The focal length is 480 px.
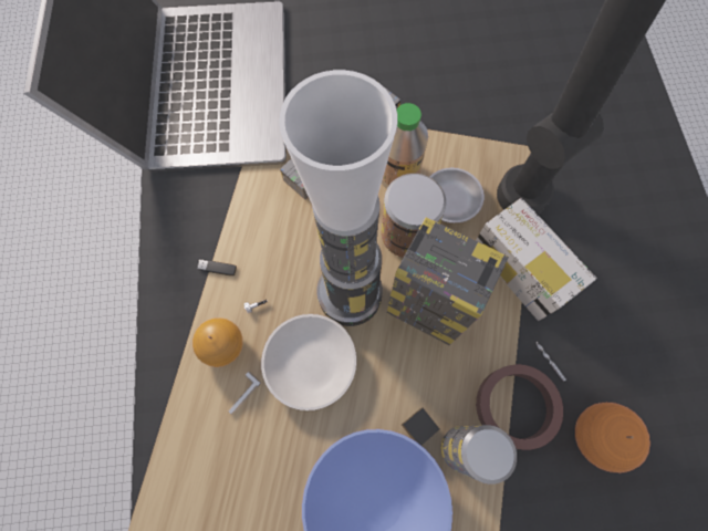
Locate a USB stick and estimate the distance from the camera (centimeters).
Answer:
[218, 268], 66.1 centimeters

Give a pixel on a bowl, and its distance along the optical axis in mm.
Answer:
(459, 194), 695 mm

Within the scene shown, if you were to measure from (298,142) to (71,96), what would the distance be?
44.5cm

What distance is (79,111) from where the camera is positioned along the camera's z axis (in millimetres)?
602

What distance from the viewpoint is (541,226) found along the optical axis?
59.9 centimetres

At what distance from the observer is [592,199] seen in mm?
695

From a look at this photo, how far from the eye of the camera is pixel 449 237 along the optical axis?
0.487 m

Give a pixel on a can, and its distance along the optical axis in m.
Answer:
[409,209], 0.572 m

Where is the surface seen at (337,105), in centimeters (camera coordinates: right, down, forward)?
(-1.0, -10.1, 30.6)

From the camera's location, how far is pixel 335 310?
0.611 m

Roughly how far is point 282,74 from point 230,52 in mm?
95

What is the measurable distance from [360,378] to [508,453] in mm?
212

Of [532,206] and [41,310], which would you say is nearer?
[532,206]

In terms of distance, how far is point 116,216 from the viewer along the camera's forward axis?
65.25 inches

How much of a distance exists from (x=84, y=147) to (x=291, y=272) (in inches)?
57.65

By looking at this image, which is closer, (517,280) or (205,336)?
(205,336)

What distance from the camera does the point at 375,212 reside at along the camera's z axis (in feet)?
1.230

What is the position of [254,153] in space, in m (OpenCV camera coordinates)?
(-0.146, -0.165, 0.712)

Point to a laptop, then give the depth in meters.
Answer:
[165,80], 0.755 meters

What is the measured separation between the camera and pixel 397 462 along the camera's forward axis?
57.5 cm

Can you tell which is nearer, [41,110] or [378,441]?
[378,441]
